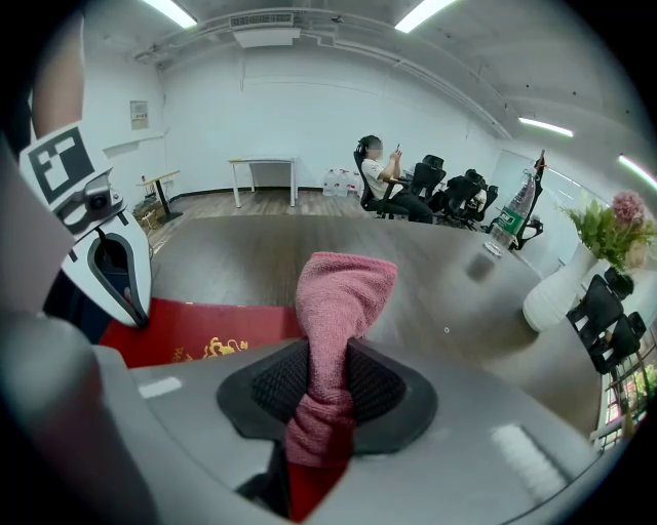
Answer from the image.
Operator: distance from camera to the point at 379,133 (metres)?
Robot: 2.33
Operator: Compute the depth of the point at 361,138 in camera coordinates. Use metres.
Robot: 1.37
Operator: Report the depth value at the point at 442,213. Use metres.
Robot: 2.53
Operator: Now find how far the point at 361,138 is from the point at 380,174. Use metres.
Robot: 0.47
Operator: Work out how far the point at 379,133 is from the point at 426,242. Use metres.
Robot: 3.17
